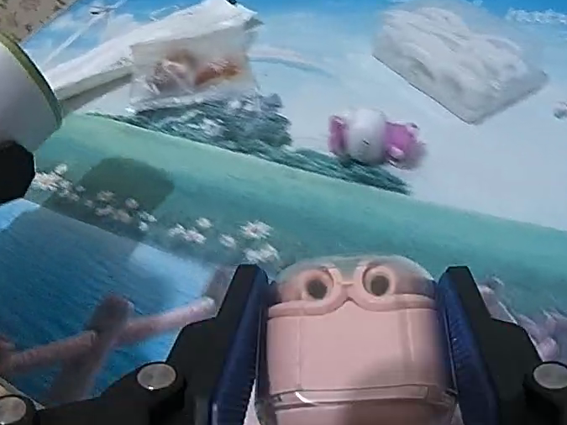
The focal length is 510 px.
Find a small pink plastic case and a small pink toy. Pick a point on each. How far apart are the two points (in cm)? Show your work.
Small pink plastic case: pixel (356, 376), depth: about 9.0 cm
Small pink toy: pixel (365, 138), depth: about 19.9 cm
Gap in the image plane: about 4.6 cm
Depth gap = 19.9 - 9.0 = 10.9 cm
Distance = sqrt(gap in the image plane^2 + depth gap^2) = sqrt(4.6^2 + 10.9^2) = 11.8 cm
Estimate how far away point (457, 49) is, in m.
0.24
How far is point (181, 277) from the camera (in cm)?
17.6
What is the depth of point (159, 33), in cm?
28.8
